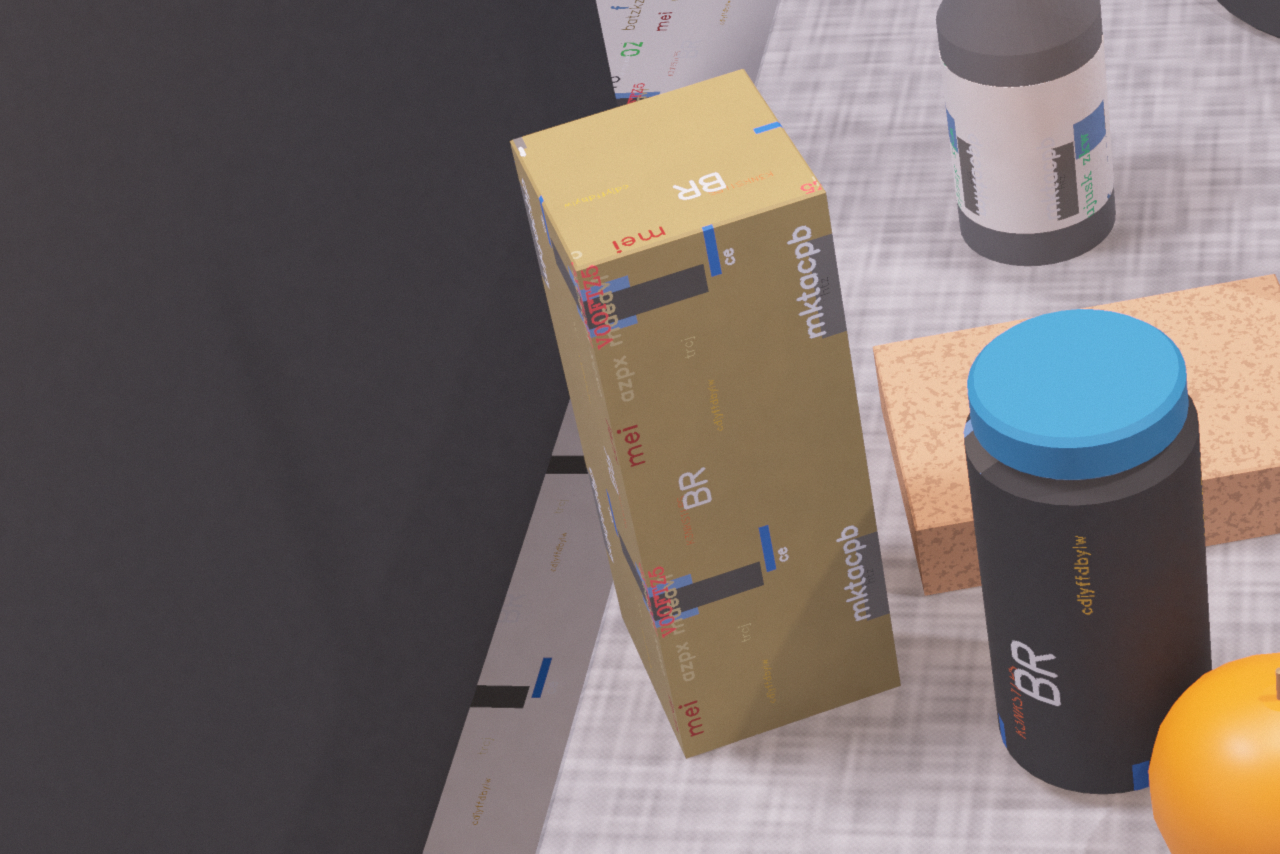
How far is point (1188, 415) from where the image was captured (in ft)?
2.508

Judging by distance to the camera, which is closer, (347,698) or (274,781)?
(274,781)

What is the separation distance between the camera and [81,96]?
4.155 ft

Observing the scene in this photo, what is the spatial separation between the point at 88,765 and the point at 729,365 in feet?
1.926

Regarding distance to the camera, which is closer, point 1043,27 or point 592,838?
point 592,838

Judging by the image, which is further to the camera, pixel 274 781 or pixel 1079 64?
pixel 274 781

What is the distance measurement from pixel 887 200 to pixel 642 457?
1.037 feet

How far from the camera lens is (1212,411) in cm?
90.5

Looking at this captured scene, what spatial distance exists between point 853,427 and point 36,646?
0.535m

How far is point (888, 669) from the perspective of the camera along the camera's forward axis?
2.848ft

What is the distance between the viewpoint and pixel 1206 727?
756 millimetres

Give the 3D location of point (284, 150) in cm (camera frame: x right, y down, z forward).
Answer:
(-19.1, -14.9, 150.4)

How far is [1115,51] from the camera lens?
1.130m

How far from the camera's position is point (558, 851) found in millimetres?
845

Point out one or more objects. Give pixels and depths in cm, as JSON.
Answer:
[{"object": "jar", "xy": [1087, 541], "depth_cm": 75.6}]

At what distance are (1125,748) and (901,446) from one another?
150 millimetres

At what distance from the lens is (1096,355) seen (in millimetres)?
763

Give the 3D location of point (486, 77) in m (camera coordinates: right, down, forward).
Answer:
(-0.101, -0.231, 1.851)
